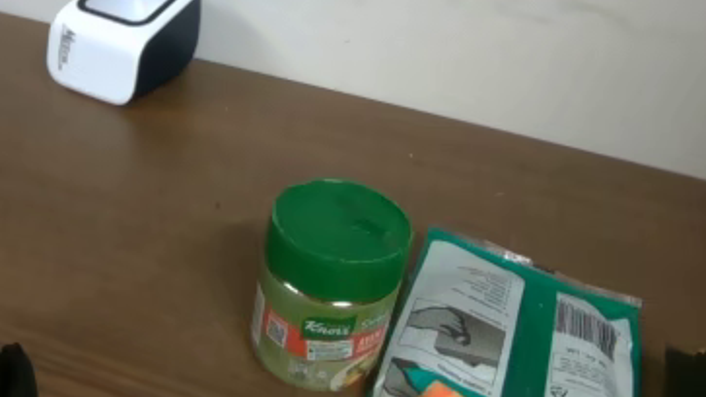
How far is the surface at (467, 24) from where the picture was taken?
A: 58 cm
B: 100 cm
A
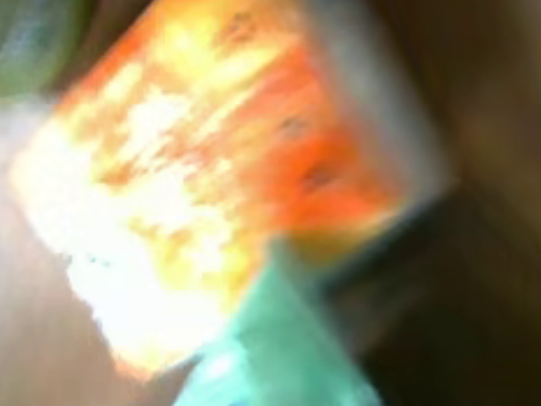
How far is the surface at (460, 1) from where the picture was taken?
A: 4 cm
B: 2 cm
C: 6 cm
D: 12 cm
D
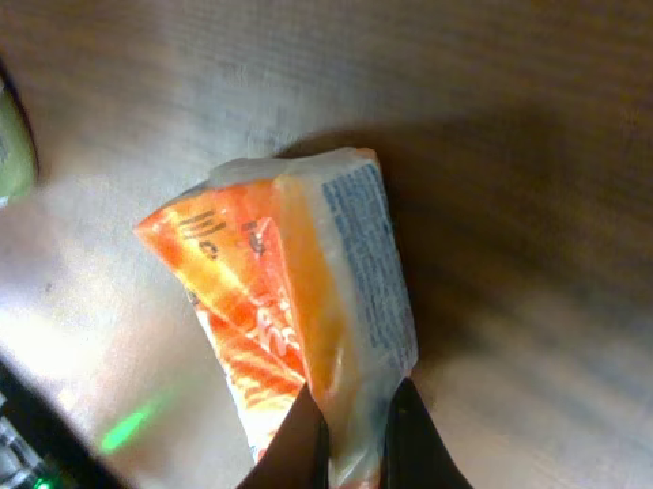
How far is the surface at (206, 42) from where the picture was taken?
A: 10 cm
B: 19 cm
A
